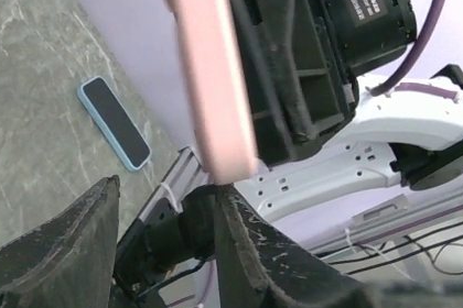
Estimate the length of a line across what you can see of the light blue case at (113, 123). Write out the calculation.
True size ≈ 14.9 cm
Opposite edges: (86, 83), (142, 164)
Apparent size = √((142 − 86)² + (164 − 83)²) = 98 px
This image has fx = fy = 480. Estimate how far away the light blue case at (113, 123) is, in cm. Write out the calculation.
Distance from the camera = focal length × true size ÷ apparent size = 480 × 14.9 ÷ 98 = 73.0 cm
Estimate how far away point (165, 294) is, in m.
0.65
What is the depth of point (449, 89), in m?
0.46
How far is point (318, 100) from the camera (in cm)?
21.7
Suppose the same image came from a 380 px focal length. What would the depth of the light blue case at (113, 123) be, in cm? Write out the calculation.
Distance from the camera = focal length × true size ÷ apparent size = 380 × 14.9 ÷ 98 = 57.8 cm
